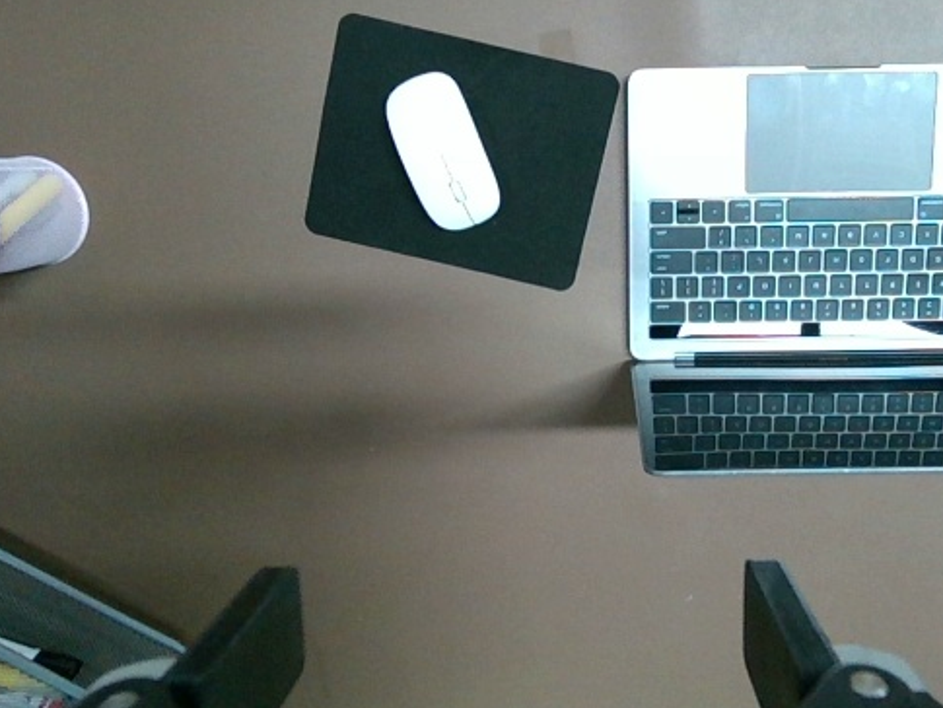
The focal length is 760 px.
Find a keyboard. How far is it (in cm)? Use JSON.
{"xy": [932, 257], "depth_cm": 54.7}
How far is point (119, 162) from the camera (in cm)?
55.5
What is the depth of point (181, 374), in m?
0.581
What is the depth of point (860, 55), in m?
0.528
